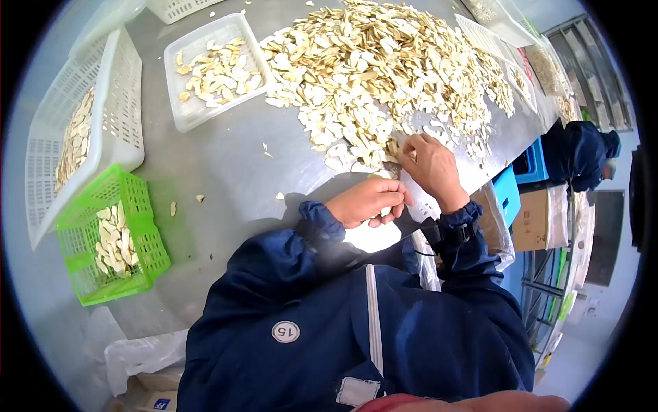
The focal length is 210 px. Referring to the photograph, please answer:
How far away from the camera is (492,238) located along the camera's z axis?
0.611 metres

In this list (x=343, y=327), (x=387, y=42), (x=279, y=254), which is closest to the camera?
(x=343, y=327)

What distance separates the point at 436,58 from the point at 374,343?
0.542 m

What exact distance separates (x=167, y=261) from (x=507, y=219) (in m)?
1.246

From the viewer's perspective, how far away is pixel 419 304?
207 millimetres

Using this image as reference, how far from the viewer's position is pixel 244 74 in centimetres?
33.4

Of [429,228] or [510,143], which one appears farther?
[510,143]

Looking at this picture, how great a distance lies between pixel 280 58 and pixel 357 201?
306 mm

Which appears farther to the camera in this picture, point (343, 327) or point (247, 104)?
point (247, 104)

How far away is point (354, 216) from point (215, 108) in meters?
0.316

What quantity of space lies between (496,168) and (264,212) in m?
0.623

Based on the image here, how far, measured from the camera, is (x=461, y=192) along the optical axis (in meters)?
0.287

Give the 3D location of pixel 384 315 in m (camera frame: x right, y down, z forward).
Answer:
(0.065, 0.125, 0.195)

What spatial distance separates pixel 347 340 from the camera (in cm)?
17.3

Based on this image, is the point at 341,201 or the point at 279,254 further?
the point at 341,201

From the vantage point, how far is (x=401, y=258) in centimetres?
44.2

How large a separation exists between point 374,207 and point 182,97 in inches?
16.34

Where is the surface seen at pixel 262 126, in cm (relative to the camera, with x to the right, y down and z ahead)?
(-11.2, -13.2, 35.8)

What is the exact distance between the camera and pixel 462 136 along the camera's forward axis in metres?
0.430

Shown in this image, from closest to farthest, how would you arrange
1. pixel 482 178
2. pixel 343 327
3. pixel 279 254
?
1. pixel 343 327
2. pixel 279 254
3. pixel 482 178

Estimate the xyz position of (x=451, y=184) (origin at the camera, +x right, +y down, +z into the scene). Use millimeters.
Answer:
(203, -23, 290)

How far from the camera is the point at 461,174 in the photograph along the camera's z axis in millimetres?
425

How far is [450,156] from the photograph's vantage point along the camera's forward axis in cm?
31.1
